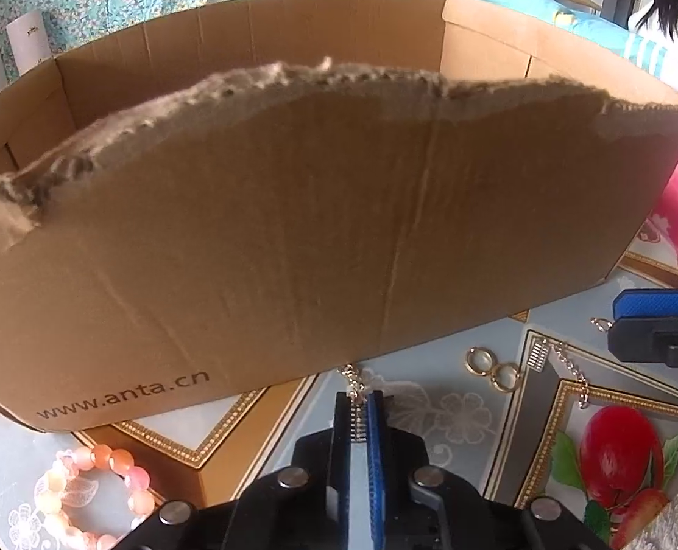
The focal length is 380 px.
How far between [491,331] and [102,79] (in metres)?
0.291

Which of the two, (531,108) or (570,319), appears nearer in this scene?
(531,108)

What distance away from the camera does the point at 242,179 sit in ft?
0.230

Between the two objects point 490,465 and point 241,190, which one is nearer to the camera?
point 241,190

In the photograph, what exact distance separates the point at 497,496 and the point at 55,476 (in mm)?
173

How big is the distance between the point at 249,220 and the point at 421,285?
0.197ft

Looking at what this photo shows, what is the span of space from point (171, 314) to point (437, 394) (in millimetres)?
97

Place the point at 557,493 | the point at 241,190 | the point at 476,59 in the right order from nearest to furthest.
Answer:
1. the point at 241,190
2. the point at 557,493
3. the point at 476,59

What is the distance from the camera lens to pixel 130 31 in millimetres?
188

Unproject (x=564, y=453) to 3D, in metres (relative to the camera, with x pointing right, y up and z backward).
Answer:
(0.086, -0.066, -0.112)

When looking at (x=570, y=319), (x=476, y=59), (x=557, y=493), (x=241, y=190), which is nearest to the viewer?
(x=241, y=190)

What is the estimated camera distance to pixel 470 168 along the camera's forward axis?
84mm

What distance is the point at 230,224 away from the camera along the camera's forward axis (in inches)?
3.05

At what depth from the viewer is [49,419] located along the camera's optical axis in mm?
107

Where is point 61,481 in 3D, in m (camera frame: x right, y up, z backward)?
(-0.114, -0.079, -0.103)

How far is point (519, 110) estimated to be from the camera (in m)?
0.074

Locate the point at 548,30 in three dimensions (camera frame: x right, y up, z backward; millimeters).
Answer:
(118, 147, -159)

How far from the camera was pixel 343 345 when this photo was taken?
128 millimetres

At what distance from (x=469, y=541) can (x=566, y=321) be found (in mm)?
136

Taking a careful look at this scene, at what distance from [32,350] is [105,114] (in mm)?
214

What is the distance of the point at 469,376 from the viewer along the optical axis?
0.137m

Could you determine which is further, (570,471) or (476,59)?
(476,59)

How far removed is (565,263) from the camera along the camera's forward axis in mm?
136
